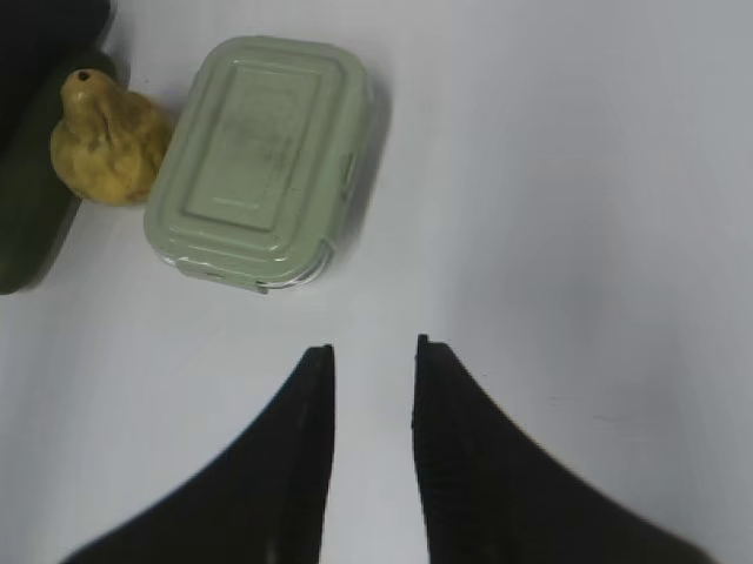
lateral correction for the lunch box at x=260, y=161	left
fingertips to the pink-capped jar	no pink-capped jar in this image
